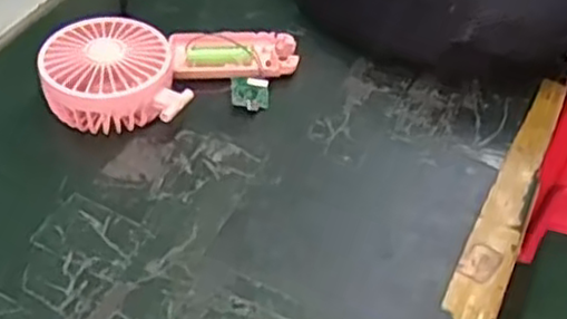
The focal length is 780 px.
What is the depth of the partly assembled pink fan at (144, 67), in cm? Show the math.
Opposite edges: (39, 85), (296, 46)
Physical size ≈ 18.3 cm
Size in the image = √((296 − 39)² + (85 − 46)²) = 260 px
Distance from the camera = focal length × physical size ÷ size in the image = 780 × 18.3 ÷ 260 = 54.9 cm
